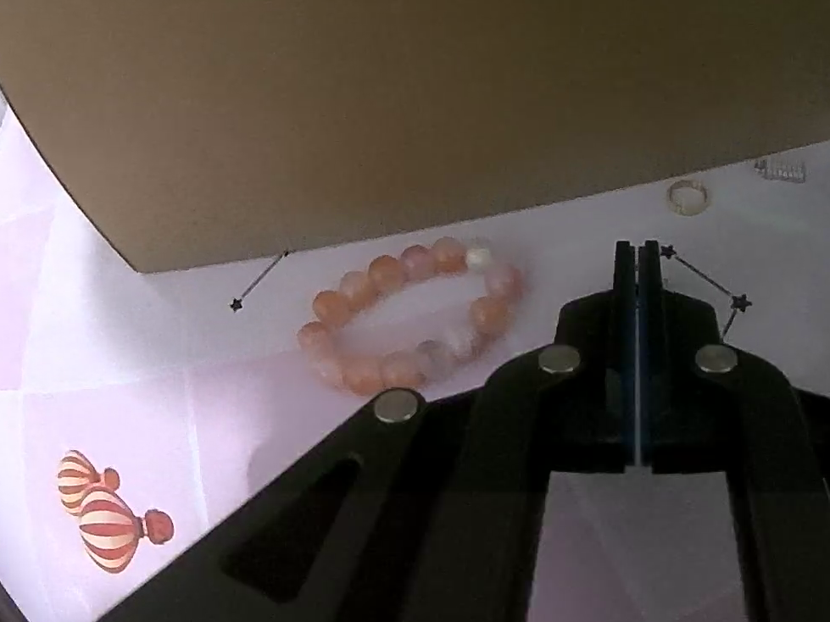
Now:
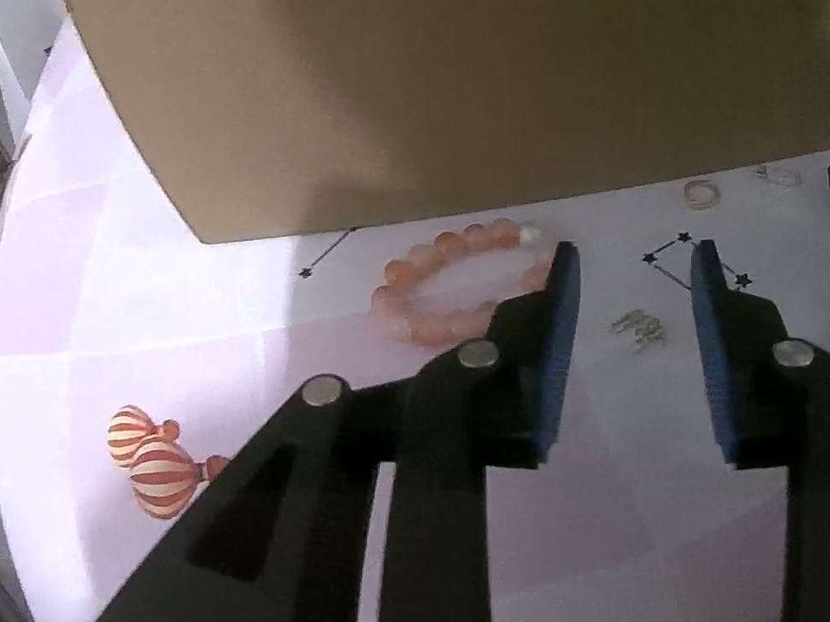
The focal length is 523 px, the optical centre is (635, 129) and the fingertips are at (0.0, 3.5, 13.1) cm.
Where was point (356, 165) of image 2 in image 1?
[290, 172]
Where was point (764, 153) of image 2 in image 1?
[763, 143]
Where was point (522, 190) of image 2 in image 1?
[479, 199]
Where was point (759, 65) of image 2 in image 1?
[749, 32]
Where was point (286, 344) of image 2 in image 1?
[217, 386]
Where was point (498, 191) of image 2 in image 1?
[451, 200]
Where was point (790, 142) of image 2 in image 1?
[793, 127]
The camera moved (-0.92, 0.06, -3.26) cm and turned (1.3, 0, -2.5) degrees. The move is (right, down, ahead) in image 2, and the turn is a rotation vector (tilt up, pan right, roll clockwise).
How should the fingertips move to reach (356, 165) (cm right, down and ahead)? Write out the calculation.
Same point in image 1: (290, 172)
Lens distortion: too large to triangulate
Depth by eye ≈ 14.0 cm
Right of the camera ≈ -8.3 cm
Down from the camera ≈ 1.1 cm
From the fingertips = (right, down, depth) - fingertips = (-8.3, 1.1, 14.0) - (0.0, 3.5, 13.1) = (-8.3, -2.4, 0.9) cm
If I closed now, would that point be between the fingertips? no
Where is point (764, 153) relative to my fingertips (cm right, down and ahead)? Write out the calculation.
Same point in image 1: (763, 143)
Lens distortion: small
Without the rotation = (763, 143) rotated by (-1.3, 0, 2.5) degrees = (762, 160)
Shift in y = 160 - 153 = 7 px, too small to triangulate
Depth by eye ≈ 20.0 cm
Right of the camera = (x - centre x) · depth / focal length = (764 - 635) · 20.0 / 523 = 4.9 cm
Down from the camera = (y - centre y) · depth / focal length = (153 - 129) · 20.0 / 523 = 0.9 cm
From the fingertips = (right, down, depth) - fingertips = (4.9, 0.9, 20.0) - (0.0, 3.5, 13.1) = (4.9, -2.6, 6.9) cm
If I closed now, would that point be between the fingertips? no
